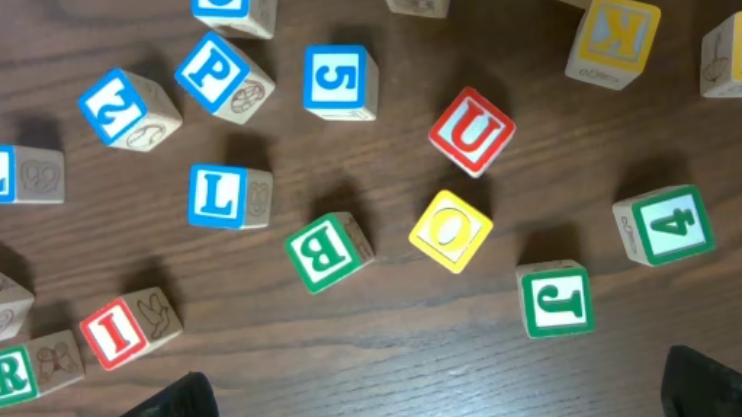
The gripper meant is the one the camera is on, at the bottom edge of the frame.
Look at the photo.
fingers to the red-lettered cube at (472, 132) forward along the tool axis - 15 centimetres
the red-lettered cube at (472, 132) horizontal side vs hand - Right
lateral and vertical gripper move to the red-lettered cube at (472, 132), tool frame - Right 2 centimetres; up 2 centimetres
